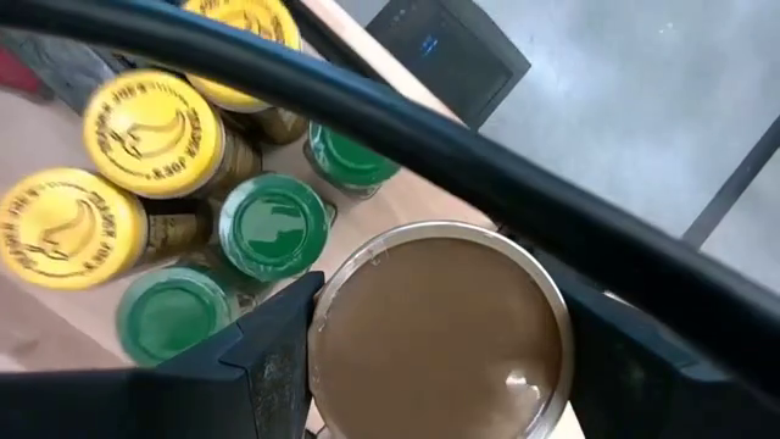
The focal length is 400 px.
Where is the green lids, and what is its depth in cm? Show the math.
Pixel: (269, 227)
Opposite edges: (225, 203), (321, 251)
Size in the image = √((321 - 225)² + (251 - 203)²) = 107 px
Physical size ≈ 4.4 cm
Distance from the camera = focal length · physical size / size in the image = 400 · 4.4 / 107 = 16.4 cm
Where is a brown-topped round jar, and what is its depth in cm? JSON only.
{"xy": [439, 329], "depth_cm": 8.8}
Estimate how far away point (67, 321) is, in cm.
29.2
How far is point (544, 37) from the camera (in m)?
1.22
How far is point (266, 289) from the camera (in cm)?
21.3
